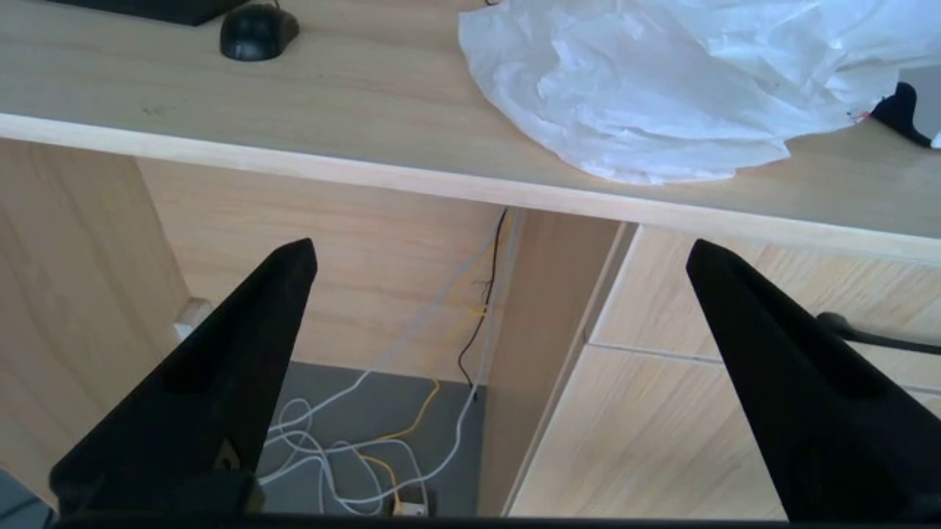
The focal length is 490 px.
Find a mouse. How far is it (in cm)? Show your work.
Position in the image: (259, 27)
Edge pixels: (221, 33), (297, 33)
Span in pixels = 297 − 221 = 76 px
True span ≈ 6.4 cm
Distance = focal length × true span / span in pixels = 490 × 6.4 / 76 = 41.3 cm
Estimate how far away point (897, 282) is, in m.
0.315
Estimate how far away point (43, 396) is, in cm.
78.4
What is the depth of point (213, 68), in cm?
36.3
